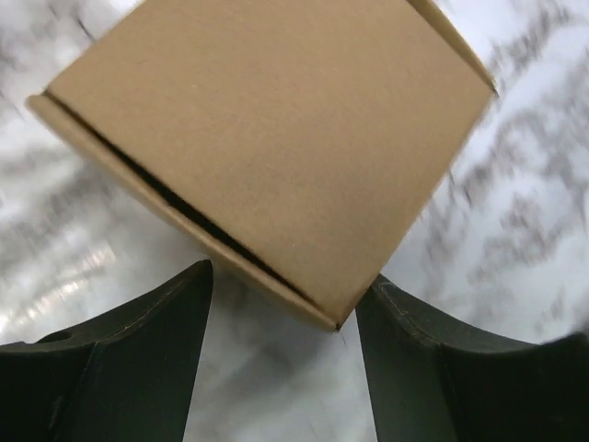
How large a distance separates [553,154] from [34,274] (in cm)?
28.8

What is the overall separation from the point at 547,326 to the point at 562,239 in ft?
0.181

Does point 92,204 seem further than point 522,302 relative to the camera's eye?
No

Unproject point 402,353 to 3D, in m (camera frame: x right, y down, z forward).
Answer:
(0.024, 0.029, 0.081)

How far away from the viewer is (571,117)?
9.30 inches

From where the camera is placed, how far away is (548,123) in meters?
0.229

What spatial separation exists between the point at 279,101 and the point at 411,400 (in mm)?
89

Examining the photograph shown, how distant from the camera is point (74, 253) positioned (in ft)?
0.461

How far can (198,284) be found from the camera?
12.8 centimetres

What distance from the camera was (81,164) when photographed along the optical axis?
0.472 feet

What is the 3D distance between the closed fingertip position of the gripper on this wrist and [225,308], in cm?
3.1

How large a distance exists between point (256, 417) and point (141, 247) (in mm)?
89

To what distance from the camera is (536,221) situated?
0.219m

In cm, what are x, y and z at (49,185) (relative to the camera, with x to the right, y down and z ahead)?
(-9.7, -1.6, 14.0)

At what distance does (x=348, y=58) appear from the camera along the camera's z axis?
12.0 centimetres

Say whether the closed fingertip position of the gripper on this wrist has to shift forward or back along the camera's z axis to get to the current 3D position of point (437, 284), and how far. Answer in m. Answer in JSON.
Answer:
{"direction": "forward", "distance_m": 0.043}

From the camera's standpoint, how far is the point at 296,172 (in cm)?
11.2

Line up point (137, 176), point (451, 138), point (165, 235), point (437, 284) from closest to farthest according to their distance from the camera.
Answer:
1. point (137, 176)
2. point (451, 138)
3. point (165, 235)
4. point (437, 284)

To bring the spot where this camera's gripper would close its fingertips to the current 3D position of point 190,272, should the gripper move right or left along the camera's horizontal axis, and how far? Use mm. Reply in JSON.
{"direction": "left", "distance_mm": 32}

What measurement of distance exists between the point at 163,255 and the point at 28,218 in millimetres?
51

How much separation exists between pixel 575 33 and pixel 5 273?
352mm

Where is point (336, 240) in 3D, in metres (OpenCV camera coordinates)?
(0.012, 0.005, 0.114)

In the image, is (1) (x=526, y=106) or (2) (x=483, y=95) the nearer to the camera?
(2) (x=483, y=95)

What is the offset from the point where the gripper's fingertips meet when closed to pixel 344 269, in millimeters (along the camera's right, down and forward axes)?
(21, -5, -36)

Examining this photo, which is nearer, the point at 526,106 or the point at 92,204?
the point at 92,204

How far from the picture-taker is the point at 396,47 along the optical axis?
12.6cm

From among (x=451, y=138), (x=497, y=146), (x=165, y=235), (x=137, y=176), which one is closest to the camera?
(x=137, y=176)
